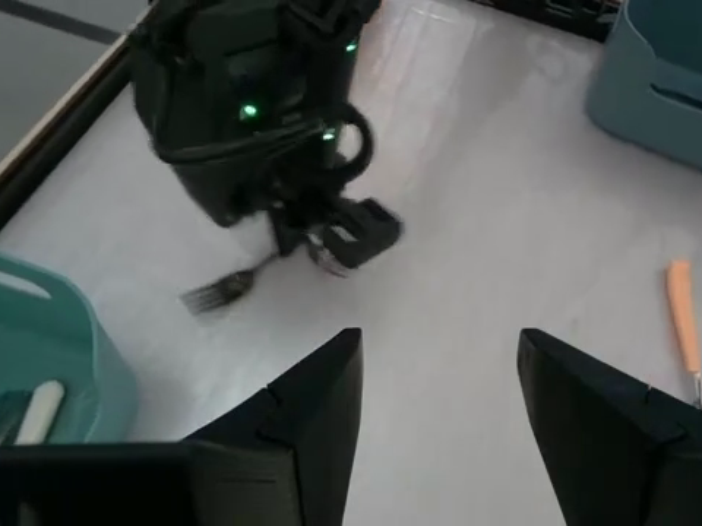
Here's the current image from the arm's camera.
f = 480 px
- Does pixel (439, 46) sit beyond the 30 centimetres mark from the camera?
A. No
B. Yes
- B. Yes
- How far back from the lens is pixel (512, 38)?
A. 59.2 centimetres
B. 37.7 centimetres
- A. 59.2 centimetres
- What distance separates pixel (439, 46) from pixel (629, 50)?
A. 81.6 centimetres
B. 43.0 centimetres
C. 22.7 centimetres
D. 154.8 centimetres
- C. 22.7 centimetres
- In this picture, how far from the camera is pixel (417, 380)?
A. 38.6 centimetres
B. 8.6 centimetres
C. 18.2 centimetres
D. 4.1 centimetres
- A. 38.6 centimetres
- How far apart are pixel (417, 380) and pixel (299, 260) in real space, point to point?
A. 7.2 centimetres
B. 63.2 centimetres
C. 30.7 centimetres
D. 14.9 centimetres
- D. 14.9 centimetres
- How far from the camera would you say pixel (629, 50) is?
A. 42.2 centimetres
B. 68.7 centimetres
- A. 42.2 centimetres
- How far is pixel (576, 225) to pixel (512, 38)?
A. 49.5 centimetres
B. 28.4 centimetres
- B. 28.4 centimetres
